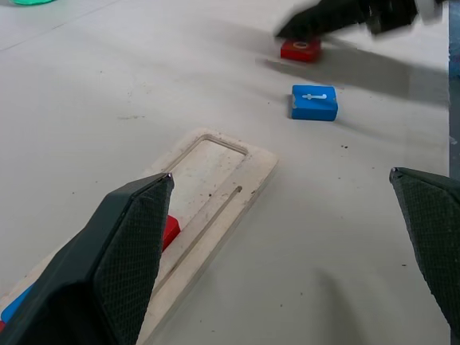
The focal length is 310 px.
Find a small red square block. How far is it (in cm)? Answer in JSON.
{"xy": [305, 52], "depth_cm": 27.2}
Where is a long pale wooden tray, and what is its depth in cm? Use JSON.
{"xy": [220, 172], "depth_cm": 18.0}
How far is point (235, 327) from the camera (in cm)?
12.2
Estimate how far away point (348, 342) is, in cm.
11.9
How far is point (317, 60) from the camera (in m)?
0.281
